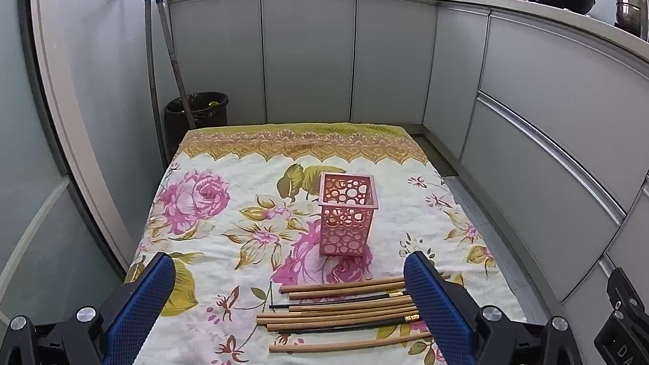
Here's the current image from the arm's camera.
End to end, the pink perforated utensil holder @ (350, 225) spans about eleven centimetres.
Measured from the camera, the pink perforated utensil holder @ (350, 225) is thirty-four centimetres away.
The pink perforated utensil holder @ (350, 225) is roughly six centimetres across.
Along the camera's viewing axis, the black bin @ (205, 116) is ninety-six centimetres out.
